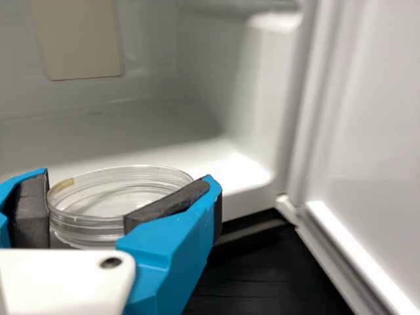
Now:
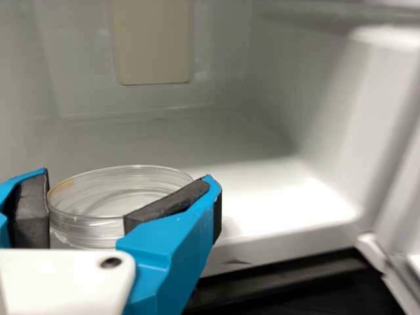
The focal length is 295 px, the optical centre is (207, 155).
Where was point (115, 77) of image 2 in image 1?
[43, 77]
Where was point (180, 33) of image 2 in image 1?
[104, 28]
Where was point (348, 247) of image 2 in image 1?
[269, 207]
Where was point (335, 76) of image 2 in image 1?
[242, 60]
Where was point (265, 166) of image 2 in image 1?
[197, 148]
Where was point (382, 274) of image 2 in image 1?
[295, 226]
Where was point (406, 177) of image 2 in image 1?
[299, 140]
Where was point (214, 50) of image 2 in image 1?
[142, 44]
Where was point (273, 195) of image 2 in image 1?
[202, 171]
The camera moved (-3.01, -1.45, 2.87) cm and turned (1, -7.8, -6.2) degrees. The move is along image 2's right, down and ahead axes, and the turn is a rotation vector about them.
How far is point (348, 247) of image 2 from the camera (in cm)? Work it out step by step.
In image 1: (269, 207)
Lens distortion: small
Corrected for the turn = (269, 207) rotated by (-1, 7.8, 6.2) degrees = (306, 223)
Parallax in x = 306 - 348 = -42 px
Pixels from centre = 306 - 207 = 99 px
Depth = (focal length × move right - pixels from centre × move ahead) / parallax = (295 × (-3.01) - 99 × 2.87) / (-42) = (-887.95 - 284.13) / (-42) = -1172.08 / (-42) = 27.9 cm
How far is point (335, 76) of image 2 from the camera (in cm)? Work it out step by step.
In image 1: (242, 60)
Lens distortion: small
Corrected for the turn = (242, 60) rotated by (-1, 7.8, 6.2) degrees = (293, 70)
Parallax in x = 293 - 335 = -42 px
Pixels from centre = 293 - 207 = 86 px
Depth = (focal length × move right - pixels from centre × move ahead) / parallax = (295 × (-3.01) - 86 × 2.87) / (-42) = (-887.95 - 246.82) / (-42) = -1134.77 / (-42) = 27.0 cm
